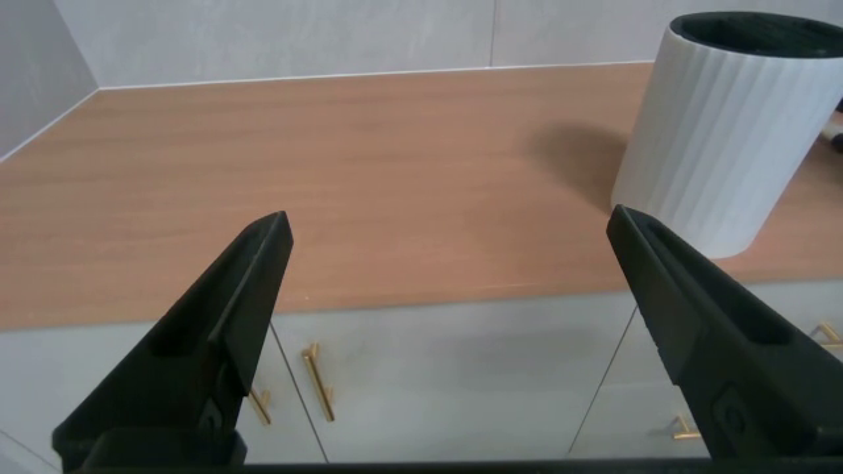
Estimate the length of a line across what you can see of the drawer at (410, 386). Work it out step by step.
Actual size ≈ 38.8 cm
Opposite edges: (302, 393), (602, 374)
Size in the image = √((602 − 302)² + (393 − 374)²) = 301 px
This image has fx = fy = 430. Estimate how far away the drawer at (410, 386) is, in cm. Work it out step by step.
Depth = focal length × actual size / size in the image = 430 × 38.8 / 301 = 55.4 cm
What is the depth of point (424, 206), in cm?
49.0
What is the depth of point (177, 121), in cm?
67.3
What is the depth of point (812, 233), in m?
0.460
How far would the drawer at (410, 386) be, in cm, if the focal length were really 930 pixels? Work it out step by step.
Depth = focal length × actual size / size in the image = 930 × 38.8 / 301 = 119.9 cm
